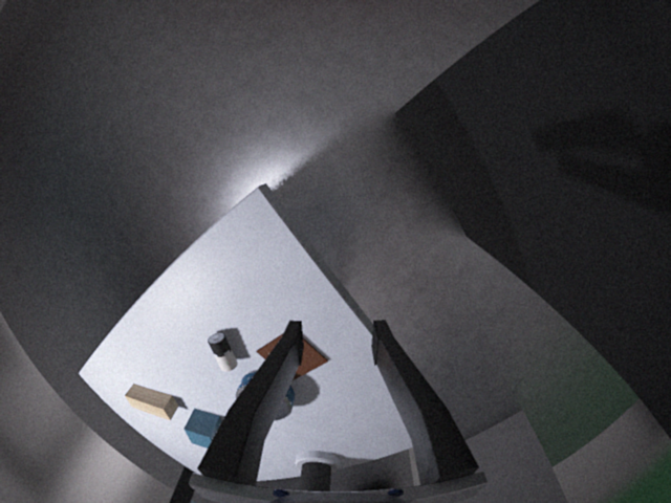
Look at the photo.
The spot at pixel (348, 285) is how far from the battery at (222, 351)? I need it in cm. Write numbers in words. Seventy-nine centimetres
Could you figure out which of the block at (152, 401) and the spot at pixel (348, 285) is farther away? The spot at pixel (348, 285)
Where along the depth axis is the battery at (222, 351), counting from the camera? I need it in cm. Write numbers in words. Thirty-one centimetres
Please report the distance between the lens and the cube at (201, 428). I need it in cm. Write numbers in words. Thirty-seven centimetres
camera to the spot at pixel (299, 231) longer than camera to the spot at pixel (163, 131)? Nope
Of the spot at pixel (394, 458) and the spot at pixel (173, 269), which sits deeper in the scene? The spot at pixel (394, 458)
